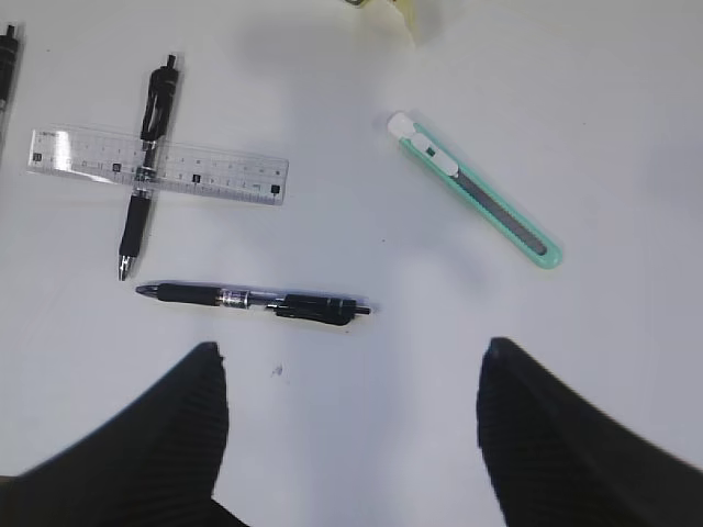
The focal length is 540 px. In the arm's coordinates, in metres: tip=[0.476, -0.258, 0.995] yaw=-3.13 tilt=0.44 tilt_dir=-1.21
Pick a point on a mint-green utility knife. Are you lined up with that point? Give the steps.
Mint-green utility knife: pixel (415, 139)
Going straight down, the gripper lands at: (395, 278)
Gap right in the image ~ 0.012 m
Gap up in the image ~ 0.082 m
Image right, in the arm's axes = (cos(yaw), sin(yaw)) = (cos(-3.13), sin(-3.13)) = (-1.000, -0.012)
Image up, in the arm's axes = (-sin(yaw), cos(yaw)) = (0.012, -1.000)
Move = gap right * image right + gap up * image up = 0.012 * (-1.000, -0.012) + 0.082 * (0.012, -1.000) = (-0.011, -0.082) m
New position = tip + move = (0.476, -0.258) + (-0.011, -0.082) = (0.465, -0.340) m
Length of the move = sqrt((-0.011)**2 + (-0.082)**2) = 0.083 m
Lined up (within 0.02 m)? 0.083 >= 0.02, so no
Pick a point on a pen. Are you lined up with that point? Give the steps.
Pen: pixel (319, 307)
Going straight down, the gripper lands at: (395, 278)
Gap right in the image ~ -0.045 m
Gap up in the image ~ -0.017 m
Image right, in the arm's axes = (cos(yaw), sin(yaw)) = (cos(-3.13), sin(-3.13)) = (-1.000, -0.012)
Image up, in the arm's axes = (-sin(yaw), cos(yaw)) = (0.012, -1.000)
Move = gap right * image right + gap up * image up = -0.045 * (-1.000, -0.012) + (-0.017) * (0.012, -1.000) = (0.045, 0.018) m
New position = tip + move = (0.476, -0.258) + (0.045, 0.018) = (0.521, -0.240) m
Length of the move = sqrt(0.045**2 + 0.018**2) = 0.048 m
Lined up (within 0.02 m)? 0.048 >= 0.02, so no
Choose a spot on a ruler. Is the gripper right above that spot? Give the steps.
Ruler: pixel (89, 154)
Going straight down, the gripper lands at: (395, 278)
Gap right in the image ~ -0.200 m
Gap up in the image ~ 0.079 m
Image right, in the arm's axes = (cos(yaw), sin(yaw)) = (cos(-3.13), sin(-3.13)) = (-1.000, -0.012)
Image up, in the arm's axes = (-sin(yaw), cos(yaw)) = (0.012, -1.000)
Move = gap right * image right + gap up * image up = -0.200 * (-1.000, -0.012) + 0.079 * (0.012, -1.000) = (0.201, -0.077) m
New position = tip + move = (0.476, -0.258) + (0.201, -0.077) = (0.677, -0.335) m
Length of the move = sqrt(0.201**2 + (-0.077)**2) = 0.215 m
Lined up (within 0.02 m)? 0.215 >= 0.02, so no
